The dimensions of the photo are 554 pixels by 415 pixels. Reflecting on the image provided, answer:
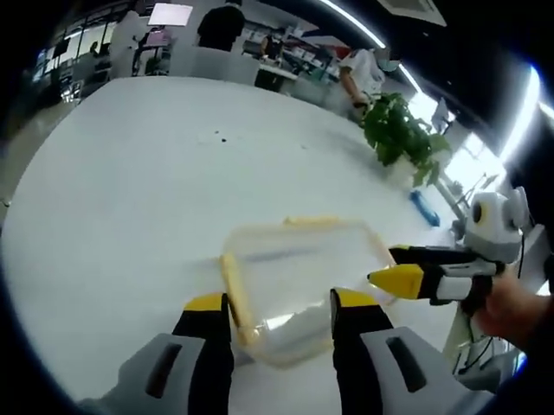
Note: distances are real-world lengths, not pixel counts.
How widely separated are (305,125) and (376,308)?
2.042ft

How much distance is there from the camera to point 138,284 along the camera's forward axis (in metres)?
0.122

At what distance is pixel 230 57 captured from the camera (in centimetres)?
63.7

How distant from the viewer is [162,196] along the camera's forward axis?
199 mm

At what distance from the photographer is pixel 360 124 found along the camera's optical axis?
1.175 m

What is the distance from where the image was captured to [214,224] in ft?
0.682

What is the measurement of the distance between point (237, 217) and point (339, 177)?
0.286m

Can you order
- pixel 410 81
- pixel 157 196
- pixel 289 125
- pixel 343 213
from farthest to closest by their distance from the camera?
pixel 410 81
pixel 289 125
pixel 343 213
pixel 157 196

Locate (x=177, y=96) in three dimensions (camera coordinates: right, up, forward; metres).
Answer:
(-0.320, 0.339, 0.417)

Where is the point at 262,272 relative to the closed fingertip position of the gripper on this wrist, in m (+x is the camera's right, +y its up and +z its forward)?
(-0.018, -0.017, 0.056)

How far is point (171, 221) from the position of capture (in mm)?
184

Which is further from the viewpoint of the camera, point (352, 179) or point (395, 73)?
point (395, 73)

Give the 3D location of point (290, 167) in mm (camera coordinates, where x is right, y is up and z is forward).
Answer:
(16, 79, 359)

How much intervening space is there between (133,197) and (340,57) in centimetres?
564.8

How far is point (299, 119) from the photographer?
2.038ft

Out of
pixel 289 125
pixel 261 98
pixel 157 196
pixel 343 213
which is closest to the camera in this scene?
pixel 157 196

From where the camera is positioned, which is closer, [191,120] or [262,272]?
[262,272]

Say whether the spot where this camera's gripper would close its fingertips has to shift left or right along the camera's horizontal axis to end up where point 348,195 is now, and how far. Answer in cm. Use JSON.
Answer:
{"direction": "right", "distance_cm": 14.6}

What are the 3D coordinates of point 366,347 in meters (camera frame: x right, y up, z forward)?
(0.032, -0.054, 0.049)

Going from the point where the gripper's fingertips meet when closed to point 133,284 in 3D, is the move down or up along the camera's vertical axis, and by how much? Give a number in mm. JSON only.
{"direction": "down", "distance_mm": 24}

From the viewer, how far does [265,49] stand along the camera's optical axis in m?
2.678

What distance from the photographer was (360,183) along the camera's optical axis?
45.4cm

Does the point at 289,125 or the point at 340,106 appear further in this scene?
the point at 340,106

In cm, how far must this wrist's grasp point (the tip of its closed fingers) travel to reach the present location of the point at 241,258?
6.9

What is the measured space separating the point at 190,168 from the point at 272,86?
3559mm

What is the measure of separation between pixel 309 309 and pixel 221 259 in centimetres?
10.8

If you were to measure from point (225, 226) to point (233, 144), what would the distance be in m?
0.192
